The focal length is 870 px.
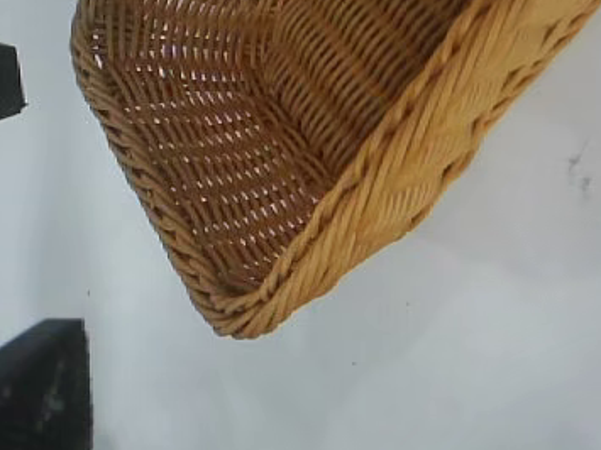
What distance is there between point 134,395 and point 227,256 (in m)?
0.193

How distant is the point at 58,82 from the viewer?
1.828ft

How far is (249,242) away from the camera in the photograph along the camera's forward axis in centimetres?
34.8

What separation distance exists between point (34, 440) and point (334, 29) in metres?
0.294

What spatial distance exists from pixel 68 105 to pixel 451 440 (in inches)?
12.92

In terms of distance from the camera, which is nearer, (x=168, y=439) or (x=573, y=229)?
(x=573, y=229)

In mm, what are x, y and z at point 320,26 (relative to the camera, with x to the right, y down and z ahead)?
(9, -89, 383)

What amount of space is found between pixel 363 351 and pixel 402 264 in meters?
0.043

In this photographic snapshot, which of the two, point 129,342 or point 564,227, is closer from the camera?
point 564,227

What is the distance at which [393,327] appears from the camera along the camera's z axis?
36.0 cm

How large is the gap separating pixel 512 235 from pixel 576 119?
50 mm

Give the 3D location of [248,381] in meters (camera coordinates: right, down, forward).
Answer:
(-0.025, 0.075, 0.429)

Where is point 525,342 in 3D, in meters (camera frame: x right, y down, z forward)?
(0.082, 0.043, 0.315)

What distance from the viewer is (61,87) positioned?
554mm

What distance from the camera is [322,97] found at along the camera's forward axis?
0.381 m

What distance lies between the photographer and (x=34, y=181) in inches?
22.84

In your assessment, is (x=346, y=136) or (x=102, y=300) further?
(x=102, y=300)

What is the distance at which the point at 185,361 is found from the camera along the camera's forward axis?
1.528 feet

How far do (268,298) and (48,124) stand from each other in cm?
32.0

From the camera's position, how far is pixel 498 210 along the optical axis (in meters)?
0.322

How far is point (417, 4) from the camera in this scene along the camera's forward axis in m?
0.344
